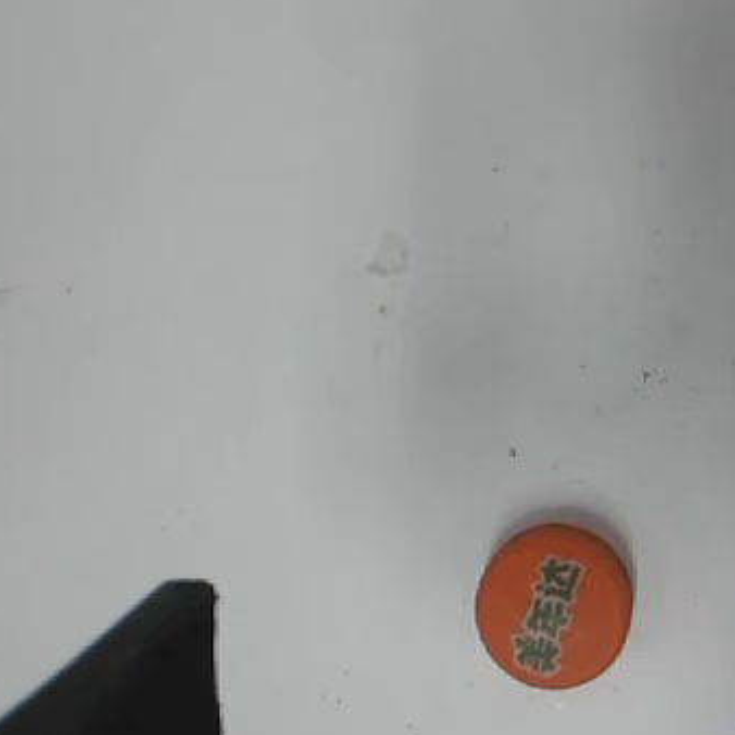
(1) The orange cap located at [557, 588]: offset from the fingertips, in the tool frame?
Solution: Right 1.4 centimetres, down 3.5 centimetres and forward 6.7 centimetres
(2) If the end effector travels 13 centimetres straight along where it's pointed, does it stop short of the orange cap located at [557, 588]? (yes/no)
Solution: No
